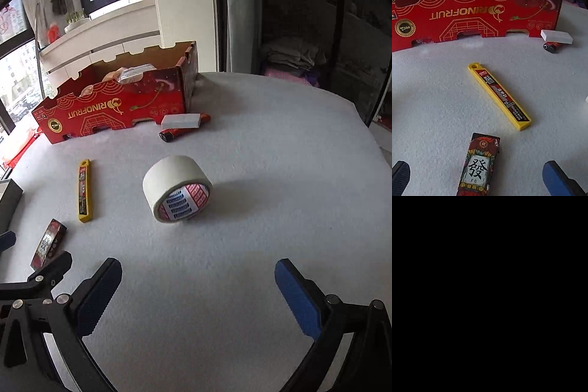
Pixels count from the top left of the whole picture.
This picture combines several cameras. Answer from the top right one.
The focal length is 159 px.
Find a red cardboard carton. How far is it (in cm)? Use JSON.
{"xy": [467, 18], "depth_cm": 20.0}
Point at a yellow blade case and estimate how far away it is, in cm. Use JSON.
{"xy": [499, 96], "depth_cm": 15.7}
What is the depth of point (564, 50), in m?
0.207
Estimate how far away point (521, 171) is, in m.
0.126
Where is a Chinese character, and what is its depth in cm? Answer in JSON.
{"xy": [477, 173], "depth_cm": 11.8}
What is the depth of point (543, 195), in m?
0.113
